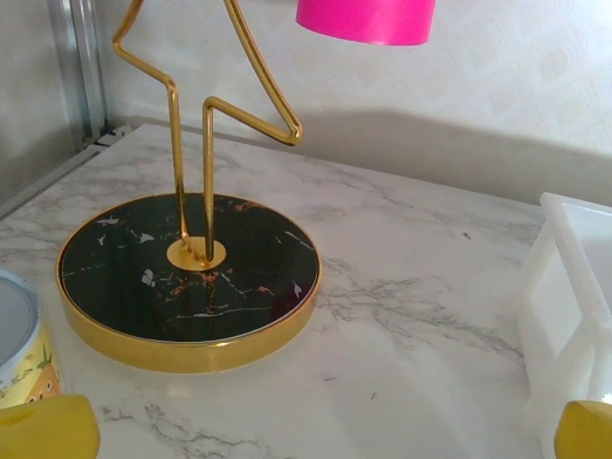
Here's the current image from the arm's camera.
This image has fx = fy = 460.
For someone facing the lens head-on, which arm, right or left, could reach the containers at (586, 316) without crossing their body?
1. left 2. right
1
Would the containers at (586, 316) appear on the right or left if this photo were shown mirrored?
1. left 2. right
1
